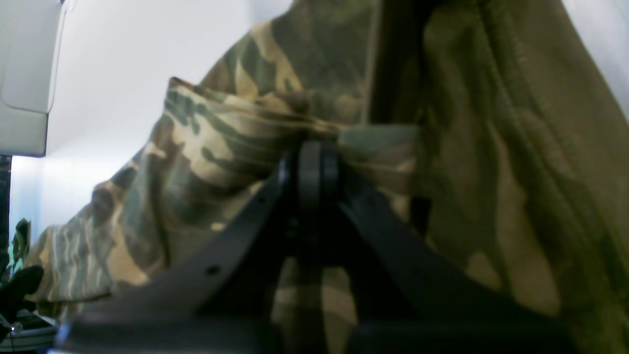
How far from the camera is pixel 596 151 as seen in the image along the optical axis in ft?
0.24

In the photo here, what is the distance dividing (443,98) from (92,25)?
1.879ft

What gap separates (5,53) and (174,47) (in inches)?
27.56

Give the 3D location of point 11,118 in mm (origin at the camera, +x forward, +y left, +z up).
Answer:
(583, 673, 130)

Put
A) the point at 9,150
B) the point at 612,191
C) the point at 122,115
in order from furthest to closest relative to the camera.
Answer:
1. the point at 9,150
2. the point at 122,115
3. the point at 612,191

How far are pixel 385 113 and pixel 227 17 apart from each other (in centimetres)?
15.1

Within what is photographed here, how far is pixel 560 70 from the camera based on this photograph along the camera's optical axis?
8.0 centimetres

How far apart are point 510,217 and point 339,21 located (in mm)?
109

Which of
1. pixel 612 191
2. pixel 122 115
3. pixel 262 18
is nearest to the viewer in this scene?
pixel 612 191

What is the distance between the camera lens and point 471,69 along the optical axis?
0.10 m

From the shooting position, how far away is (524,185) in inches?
3.37

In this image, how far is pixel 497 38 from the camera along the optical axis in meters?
0.09

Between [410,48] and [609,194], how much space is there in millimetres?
77

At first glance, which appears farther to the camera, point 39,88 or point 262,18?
point 39,88

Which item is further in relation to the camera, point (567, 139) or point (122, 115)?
point (122, 115)

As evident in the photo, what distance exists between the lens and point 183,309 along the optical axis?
49 mm

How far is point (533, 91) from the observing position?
3.31 inches

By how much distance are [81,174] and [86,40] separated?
23.8 cm

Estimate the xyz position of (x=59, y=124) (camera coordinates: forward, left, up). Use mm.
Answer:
(524, 504, 104)

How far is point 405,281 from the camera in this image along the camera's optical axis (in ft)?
0.18

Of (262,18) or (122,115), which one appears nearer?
(262,18)

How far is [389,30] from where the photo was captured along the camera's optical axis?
10.3cm

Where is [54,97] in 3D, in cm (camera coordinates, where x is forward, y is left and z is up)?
(58.6, 57.7, 17.6)
